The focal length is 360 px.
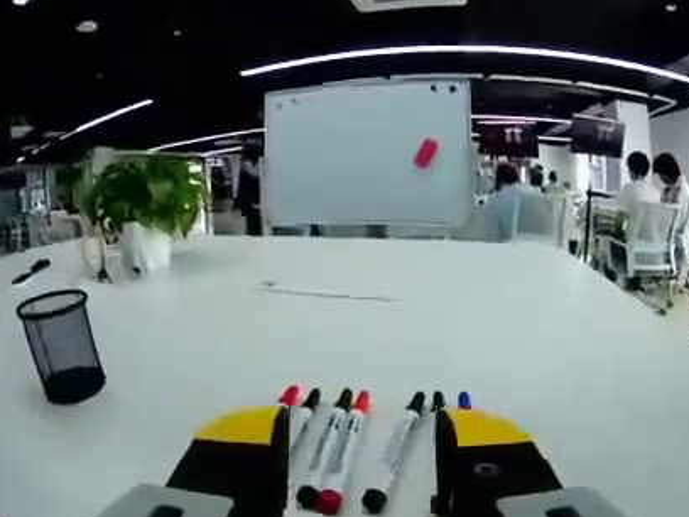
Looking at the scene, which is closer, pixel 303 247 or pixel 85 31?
pixel 303 247

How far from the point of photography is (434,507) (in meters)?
0.178

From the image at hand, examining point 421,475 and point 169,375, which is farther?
point 169,375

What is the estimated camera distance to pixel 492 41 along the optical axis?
127.75 inches

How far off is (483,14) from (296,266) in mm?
3352

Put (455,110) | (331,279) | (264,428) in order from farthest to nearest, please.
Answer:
(455,110) > (331,279) > (264,428)

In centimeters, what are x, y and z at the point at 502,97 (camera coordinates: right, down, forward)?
(255.0, -259.8, 493.0)

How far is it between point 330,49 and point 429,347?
4.156 metres

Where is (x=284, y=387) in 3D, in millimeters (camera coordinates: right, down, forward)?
(-59, 128, 335)

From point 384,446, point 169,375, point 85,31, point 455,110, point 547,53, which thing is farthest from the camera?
point 547,53

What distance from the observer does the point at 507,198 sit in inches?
94.07

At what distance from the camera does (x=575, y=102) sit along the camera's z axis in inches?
186.17

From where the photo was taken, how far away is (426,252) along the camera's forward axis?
37.13 inches

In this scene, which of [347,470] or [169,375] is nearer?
[347,470]

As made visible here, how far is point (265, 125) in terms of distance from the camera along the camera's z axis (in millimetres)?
1521

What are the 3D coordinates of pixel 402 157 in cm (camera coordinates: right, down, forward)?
(23.3, -40.2, 137.5)

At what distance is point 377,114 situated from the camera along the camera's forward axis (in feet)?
4.475

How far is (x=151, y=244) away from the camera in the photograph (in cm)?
82.0

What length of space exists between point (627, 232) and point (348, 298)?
8.541 ft

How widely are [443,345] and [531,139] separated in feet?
10.624

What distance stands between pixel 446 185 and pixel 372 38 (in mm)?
2976

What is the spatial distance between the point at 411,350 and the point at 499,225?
2.349 m

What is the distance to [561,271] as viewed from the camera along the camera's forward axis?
2.292ft
